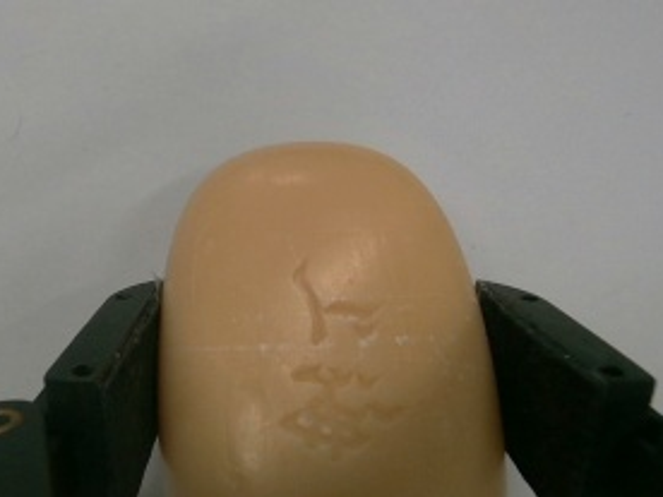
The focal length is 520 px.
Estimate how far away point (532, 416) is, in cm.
7.8
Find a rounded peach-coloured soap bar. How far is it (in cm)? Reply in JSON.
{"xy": [332, 450], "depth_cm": 7.2}
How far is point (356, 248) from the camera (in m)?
0.084
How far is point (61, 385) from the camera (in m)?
0.066
